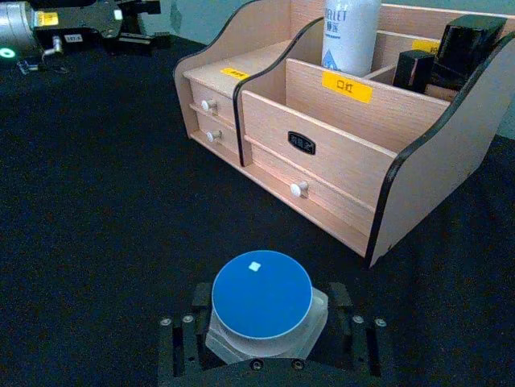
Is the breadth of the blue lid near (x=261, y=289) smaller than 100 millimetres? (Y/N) Y
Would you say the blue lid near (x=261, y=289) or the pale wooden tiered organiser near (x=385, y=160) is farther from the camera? The pale wooden tiered organiser
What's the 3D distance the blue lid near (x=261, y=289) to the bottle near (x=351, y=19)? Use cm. About 21.6 centimetres
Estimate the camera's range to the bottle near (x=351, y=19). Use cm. About 24.7 centimetres
